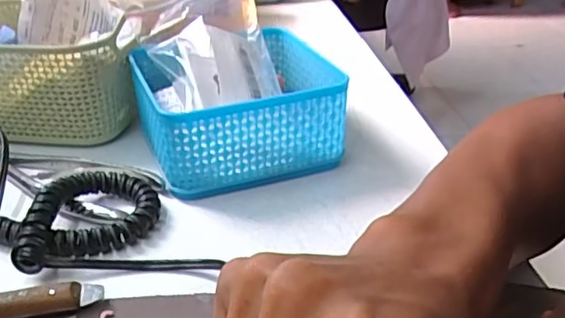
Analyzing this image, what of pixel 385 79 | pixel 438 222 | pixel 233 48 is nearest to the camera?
pixel 438 222

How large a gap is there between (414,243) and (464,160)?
0.302 feet

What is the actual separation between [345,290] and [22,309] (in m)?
0.194

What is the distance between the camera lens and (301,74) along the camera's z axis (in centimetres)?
47.1

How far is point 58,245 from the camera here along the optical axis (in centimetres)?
33.4

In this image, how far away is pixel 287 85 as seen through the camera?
1.626ft

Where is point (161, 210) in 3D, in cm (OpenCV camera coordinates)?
(-7.8, 3.3, 37.4)

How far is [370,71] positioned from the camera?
61.0 cm

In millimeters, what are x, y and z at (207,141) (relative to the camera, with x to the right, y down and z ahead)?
(-47, -11, 370)

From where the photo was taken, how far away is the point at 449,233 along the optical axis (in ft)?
0.794

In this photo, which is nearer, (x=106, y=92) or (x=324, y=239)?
(x=324, y=239)

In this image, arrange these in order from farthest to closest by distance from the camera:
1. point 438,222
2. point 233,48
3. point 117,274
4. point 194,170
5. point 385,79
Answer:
point 385,79 > point 233,48 > point 194,170 > point 117,274 > point 438,222

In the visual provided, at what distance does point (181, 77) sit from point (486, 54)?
2.138m

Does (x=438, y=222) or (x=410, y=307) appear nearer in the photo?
(x=410, y=307)

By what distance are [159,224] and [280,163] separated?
91 mm

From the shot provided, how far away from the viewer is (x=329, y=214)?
373 millimetres

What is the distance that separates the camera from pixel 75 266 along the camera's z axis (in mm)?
320

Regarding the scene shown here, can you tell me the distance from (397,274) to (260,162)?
0.679 feet

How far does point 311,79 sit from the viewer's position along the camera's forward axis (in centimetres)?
45.2

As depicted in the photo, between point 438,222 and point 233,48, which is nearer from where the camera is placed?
point 438,222

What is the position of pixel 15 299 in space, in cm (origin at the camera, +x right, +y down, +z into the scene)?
(-13.3, 7.0, 28.3)

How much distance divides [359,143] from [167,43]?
15.9cm

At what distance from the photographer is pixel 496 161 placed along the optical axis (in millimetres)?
306
